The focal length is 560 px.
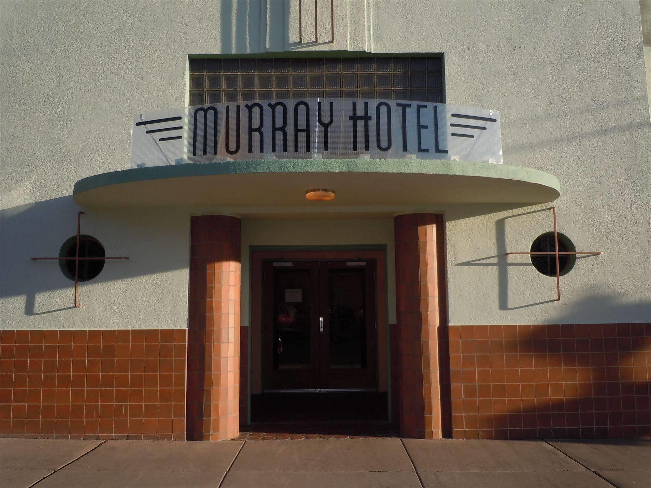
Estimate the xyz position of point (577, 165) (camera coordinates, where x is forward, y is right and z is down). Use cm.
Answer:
(767, 344, -108)

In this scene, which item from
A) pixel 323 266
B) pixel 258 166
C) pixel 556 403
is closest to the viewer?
pixel 258 166

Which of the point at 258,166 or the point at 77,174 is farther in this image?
the point at 77,174

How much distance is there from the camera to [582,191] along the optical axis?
7.64 m

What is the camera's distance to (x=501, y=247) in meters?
7.53

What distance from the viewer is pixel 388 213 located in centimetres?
778

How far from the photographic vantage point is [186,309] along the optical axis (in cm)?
748

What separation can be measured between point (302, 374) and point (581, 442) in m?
5.05

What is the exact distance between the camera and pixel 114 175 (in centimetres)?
632

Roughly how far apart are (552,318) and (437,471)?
267 cm

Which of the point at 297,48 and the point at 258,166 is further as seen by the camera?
the point at 297,48

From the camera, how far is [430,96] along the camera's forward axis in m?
8.11

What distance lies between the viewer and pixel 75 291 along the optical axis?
741cm

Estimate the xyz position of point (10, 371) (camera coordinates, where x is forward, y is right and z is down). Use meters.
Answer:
(7.43, -4.17, 1.69)

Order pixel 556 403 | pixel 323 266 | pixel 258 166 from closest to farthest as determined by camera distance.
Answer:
pixel 258 166
pixel 556 403
pixel 323 266

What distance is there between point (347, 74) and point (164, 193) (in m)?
3.27

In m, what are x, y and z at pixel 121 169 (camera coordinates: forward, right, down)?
(7.73, -2.80, -1.03)

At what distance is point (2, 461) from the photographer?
641 centimetres

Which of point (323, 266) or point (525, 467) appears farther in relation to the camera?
point (323, 266)

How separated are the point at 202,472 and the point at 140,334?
2.15m

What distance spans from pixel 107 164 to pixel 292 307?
14.8 ft

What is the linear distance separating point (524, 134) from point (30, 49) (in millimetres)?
7031

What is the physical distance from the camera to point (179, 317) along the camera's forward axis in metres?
7.47
